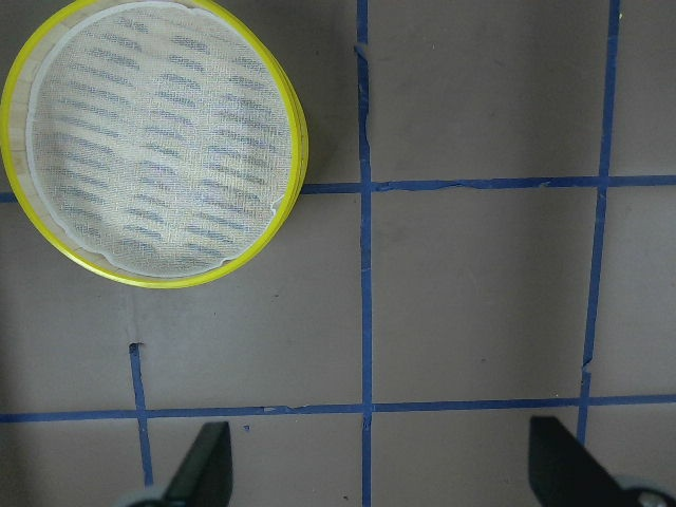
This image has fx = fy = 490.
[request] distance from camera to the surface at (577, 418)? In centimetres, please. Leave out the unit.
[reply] 53.2
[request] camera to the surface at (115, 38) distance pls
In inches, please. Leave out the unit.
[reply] 14.5
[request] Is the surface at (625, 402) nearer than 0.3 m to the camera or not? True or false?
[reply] false
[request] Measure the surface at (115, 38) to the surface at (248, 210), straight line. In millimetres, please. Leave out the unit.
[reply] 162
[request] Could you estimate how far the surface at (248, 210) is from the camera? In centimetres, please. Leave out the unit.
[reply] 39.7
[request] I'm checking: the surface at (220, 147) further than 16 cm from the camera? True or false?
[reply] true
